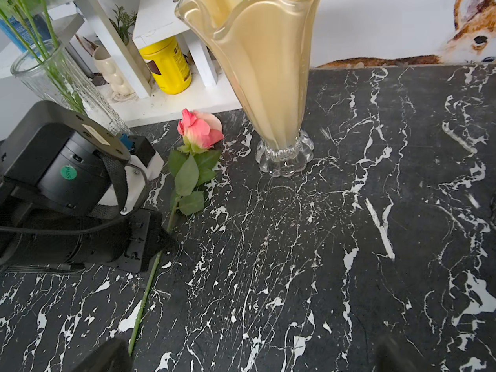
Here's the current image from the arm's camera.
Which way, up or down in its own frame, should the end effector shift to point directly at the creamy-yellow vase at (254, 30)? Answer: up
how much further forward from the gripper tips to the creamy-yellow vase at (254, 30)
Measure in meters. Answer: ~0.200 m
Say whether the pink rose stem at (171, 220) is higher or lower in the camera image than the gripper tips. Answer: higher
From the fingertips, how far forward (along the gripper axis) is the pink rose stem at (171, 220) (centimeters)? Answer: ~29.3 cm
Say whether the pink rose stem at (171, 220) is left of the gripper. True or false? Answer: true
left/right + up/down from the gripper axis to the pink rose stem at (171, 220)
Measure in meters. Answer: 0.131 m left, then 0.123 m down
